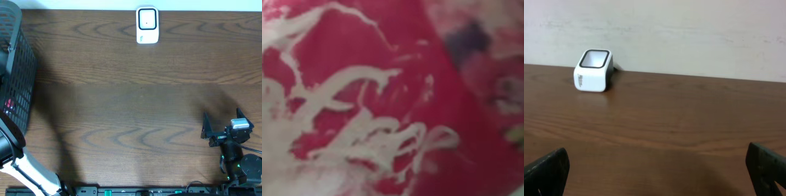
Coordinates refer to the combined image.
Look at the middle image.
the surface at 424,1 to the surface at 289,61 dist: 0.025 metres
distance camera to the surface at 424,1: 0.066 metres
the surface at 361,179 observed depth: 0.077 metres
